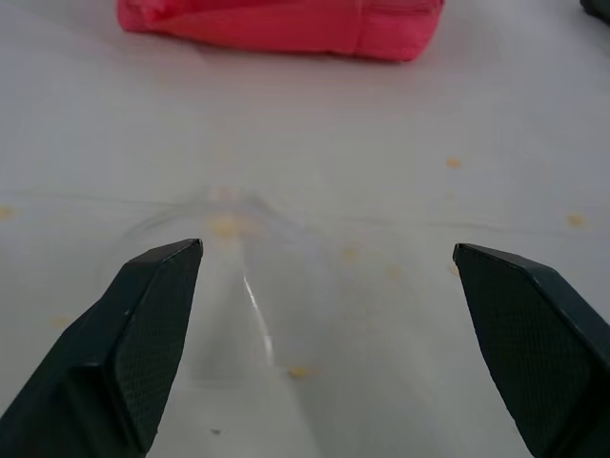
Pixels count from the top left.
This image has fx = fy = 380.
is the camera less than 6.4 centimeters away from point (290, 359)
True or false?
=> false
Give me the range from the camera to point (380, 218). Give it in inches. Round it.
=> 7
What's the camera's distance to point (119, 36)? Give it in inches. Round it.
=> 10
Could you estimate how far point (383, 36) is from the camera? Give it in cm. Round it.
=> 26
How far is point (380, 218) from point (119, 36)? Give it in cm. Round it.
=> 22
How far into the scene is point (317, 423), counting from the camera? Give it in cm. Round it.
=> 12
